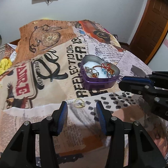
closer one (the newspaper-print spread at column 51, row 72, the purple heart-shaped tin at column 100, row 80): the purple heart-shaped tin
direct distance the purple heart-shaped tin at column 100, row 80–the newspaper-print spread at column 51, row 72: 5.3 inches
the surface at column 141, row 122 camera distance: 4.5 inches
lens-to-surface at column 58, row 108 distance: 5.3 inches
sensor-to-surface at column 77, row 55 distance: 9.6 inches
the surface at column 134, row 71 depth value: 9.5 inches
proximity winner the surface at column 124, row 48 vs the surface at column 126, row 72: the surface at column 126, row 72
